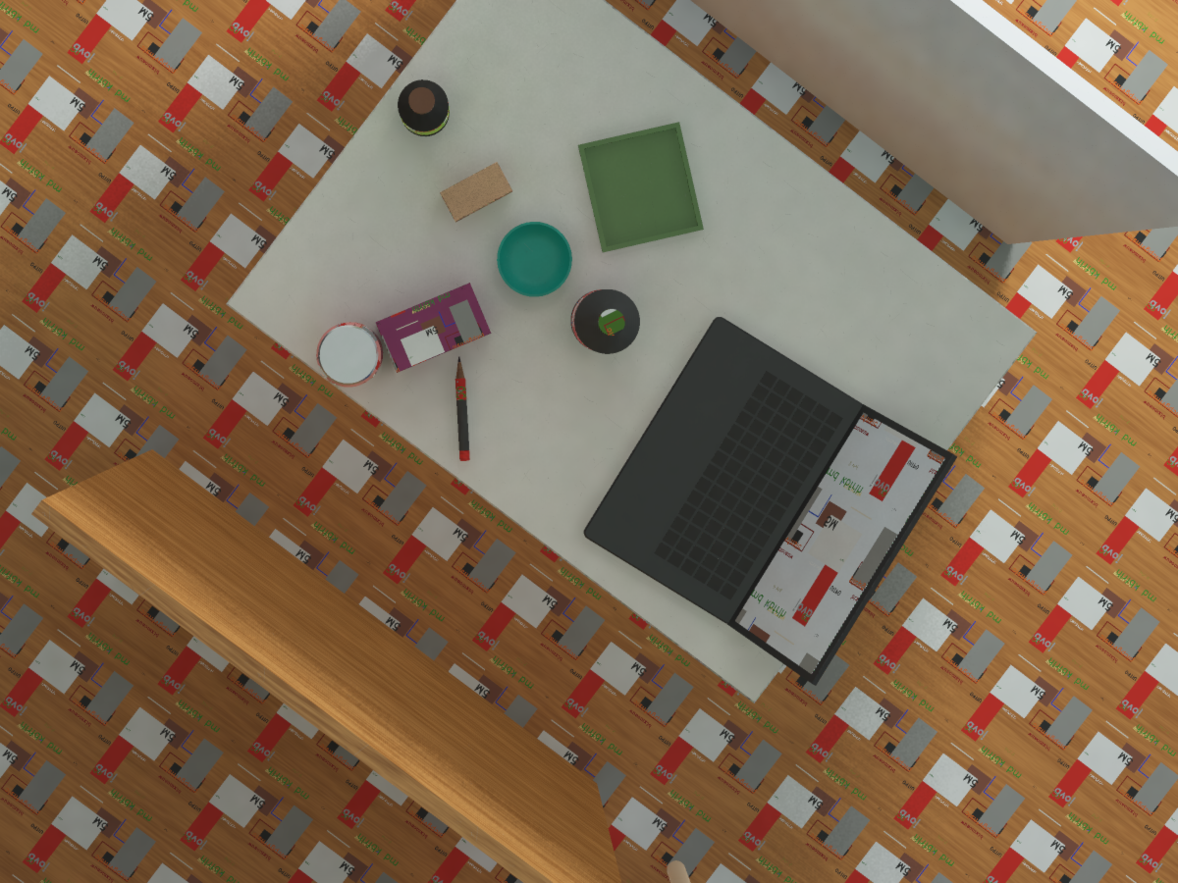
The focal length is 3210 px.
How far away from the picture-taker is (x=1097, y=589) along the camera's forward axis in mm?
4851

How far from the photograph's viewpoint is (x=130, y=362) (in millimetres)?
4785

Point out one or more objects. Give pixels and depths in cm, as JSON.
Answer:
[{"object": "bottle", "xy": [423, 108], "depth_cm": 369.0}, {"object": "marker", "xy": [461, 414], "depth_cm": 392.5}]

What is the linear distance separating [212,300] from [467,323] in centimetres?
102.1

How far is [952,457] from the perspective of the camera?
3783mm

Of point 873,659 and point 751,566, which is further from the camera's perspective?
point 873,659

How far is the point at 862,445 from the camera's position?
3.908 m

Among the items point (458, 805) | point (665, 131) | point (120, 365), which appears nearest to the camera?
point (458, 805)

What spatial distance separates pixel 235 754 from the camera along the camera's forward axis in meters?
4.817

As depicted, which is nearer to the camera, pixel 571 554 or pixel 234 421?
pixel 571 554

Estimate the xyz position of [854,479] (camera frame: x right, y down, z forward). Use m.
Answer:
(0.322, 0.046, 3.892)

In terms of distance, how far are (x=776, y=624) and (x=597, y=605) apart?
971mm

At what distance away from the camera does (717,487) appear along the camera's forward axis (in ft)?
12.925

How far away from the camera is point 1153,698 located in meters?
4.862

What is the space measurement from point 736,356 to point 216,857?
4.485 ft

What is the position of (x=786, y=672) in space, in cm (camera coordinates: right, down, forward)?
(29.8, 34.9, 484.0)

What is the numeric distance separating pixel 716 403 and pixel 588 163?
13.12 inches

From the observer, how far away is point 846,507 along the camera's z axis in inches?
152.74
